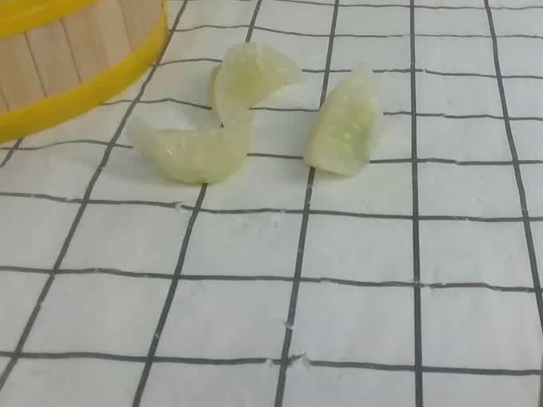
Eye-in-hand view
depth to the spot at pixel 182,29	456 mm.
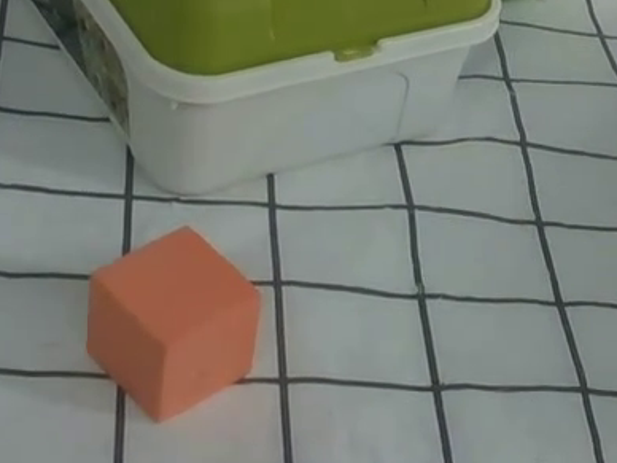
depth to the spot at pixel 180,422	421 mm.
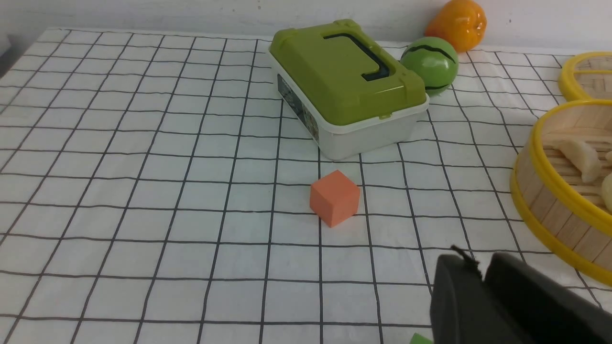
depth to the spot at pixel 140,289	370 mm.
